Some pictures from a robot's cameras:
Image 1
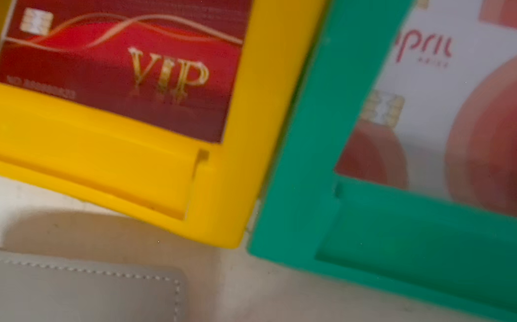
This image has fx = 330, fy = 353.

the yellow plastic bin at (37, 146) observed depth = 8 centimeters
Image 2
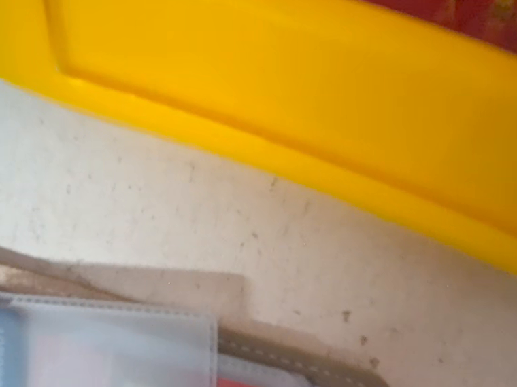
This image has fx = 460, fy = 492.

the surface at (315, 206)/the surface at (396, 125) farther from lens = the surface at (315, 206)
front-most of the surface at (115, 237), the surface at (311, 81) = the surface at (311, 81)
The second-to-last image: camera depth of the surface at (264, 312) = 11 centimeters
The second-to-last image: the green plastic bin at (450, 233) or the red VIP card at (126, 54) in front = the green plastic bin
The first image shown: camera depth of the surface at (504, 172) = 12 centimeters
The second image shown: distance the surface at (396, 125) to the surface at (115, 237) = 7 centimeters
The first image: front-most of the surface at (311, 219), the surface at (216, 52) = the surface at (311, 219)
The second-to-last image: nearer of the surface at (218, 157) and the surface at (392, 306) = the surface at (218, 157)
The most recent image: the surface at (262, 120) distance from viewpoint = 7 centimeters
